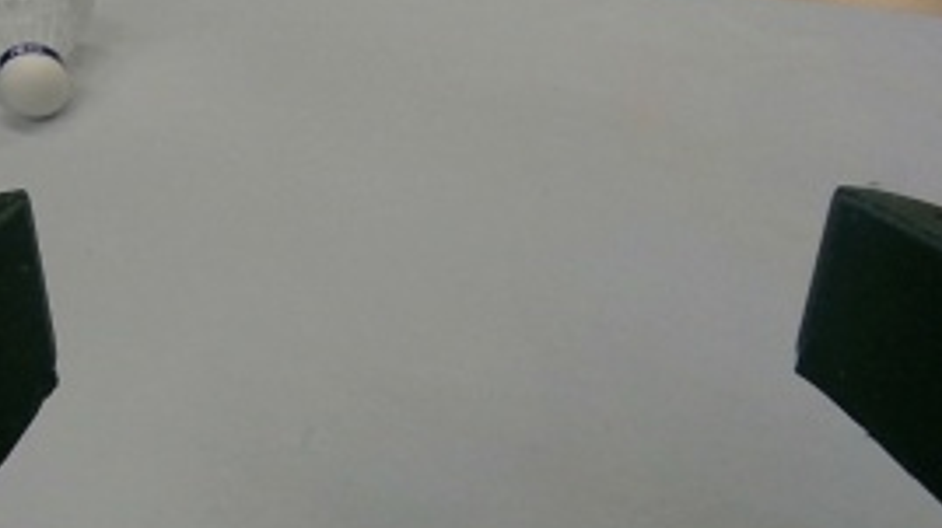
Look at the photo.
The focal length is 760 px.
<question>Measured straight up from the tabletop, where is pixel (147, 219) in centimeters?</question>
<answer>0.0cm</answer>
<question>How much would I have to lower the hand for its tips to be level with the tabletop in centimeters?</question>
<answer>7.4cm</answer>
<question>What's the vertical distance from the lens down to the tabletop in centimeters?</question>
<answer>14.8cm</answer>
